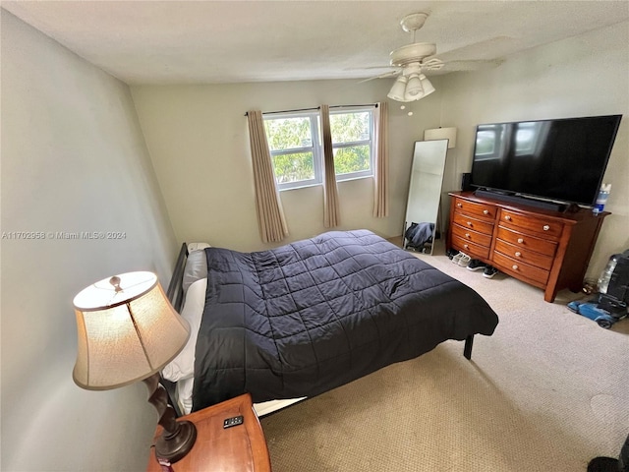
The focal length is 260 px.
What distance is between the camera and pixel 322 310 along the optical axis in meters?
1.65

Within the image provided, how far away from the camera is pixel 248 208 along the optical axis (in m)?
3.18

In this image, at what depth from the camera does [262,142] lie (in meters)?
2.90

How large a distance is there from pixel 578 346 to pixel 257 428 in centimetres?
237

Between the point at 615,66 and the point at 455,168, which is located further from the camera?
the point at 455,168

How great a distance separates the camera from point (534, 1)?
1.38m

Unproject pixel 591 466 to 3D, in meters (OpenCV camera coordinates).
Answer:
(1.33, 1.11, 1.25)

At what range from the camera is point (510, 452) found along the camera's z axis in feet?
4.39

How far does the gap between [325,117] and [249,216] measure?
1519mm

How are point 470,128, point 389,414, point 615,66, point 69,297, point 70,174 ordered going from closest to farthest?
point 69,297 → point 70,174 → point 389,414 → point 615,66 → point 470,128

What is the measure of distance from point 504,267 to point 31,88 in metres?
3.66

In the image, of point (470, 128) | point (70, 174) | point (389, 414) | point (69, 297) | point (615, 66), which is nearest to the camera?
point (69, 297)

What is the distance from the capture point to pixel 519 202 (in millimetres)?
2598

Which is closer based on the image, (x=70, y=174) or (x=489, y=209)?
(x=70, y=174)

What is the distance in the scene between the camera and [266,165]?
9.79ft

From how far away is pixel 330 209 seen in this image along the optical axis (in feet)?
11.4

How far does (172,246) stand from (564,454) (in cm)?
329

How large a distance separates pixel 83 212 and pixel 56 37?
86cm

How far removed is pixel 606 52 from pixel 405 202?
231 centimetres

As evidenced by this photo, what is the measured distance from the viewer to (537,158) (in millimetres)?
2457

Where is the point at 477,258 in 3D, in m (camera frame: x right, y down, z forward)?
(1.90, 0.26, 3.03)

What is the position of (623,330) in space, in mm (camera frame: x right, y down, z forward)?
(2419, 742, 2027)
